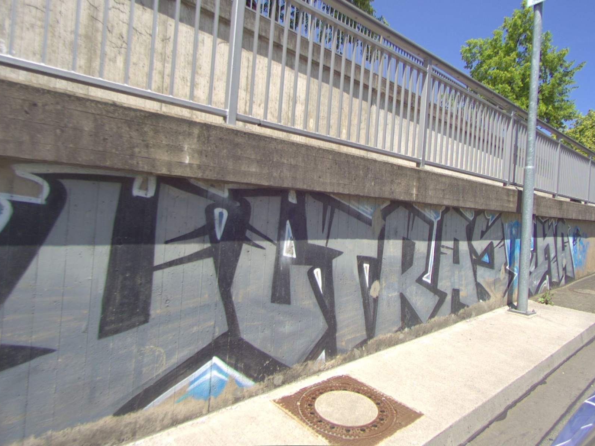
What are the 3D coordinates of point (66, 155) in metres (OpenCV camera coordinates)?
(-1.13, -0.32, 1.82)

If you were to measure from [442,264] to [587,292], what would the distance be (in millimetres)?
4302

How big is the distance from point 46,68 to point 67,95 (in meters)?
0.24

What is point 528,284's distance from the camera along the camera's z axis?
6155mm

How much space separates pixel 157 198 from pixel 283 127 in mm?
1131

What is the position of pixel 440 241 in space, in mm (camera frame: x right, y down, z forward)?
(1684, 204, 4341)

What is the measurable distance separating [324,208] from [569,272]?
705 centimetres

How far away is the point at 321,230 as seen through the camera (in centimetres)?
308

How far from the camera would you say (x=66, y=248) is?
1.94 m

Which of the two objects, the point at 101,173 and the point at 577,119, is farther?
the point at 577,119

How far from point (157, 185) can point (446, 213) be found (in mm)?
3416

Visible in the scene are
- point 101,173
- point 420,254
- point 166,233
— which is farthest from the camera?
point 420,254

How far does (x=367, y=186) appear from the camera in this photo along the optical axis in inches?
129

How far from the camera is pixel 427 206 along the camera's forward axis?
4.13 meters

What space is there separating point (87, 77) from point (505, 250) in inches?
220

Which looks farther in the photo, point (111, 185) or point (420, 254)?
point (420, 254)

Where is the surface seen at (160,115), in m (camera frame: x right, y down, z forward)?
(-0.78, -0.59, 2.10)

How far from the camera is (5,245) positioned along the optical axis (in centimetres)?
179

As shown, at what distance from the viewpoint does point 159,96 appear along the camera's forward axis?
7.39 ft

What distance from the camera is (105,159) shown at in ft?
6.35

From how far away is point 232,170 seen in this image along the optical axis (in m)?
2.40

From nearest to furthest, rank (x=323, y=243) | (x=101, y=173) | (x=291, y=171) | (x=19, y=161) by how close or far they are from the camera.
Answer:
(x=19, y=161) → (x=101, y=173) → (x=291, y=171) → (x=323, y=243)

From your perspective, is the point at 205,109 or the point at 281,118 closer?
the point at 205,109
